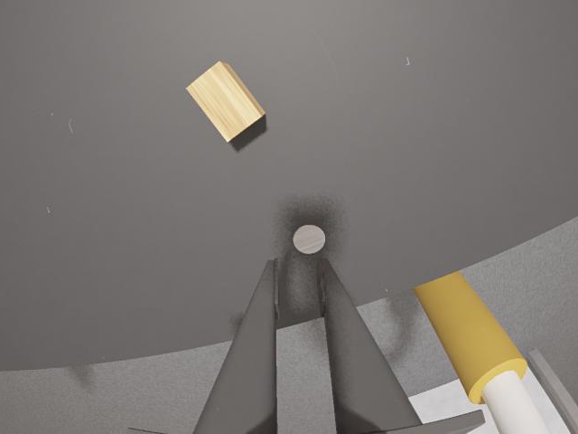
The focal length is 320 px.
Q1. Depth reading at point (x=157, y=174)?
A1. Approximately 22.8 centimetres.

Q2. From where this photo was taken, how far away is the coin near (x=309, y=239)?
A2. Approximately 24.6 centimetres.

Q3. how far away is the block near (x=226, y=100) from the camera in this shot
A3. Approximately 18.1 centimetres.

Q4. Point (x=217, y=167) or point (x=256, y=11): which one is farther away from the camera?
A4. Point (x=217, y=167).

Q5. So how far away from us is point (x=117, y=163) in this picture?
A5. Approximately 22.4 centimetres.

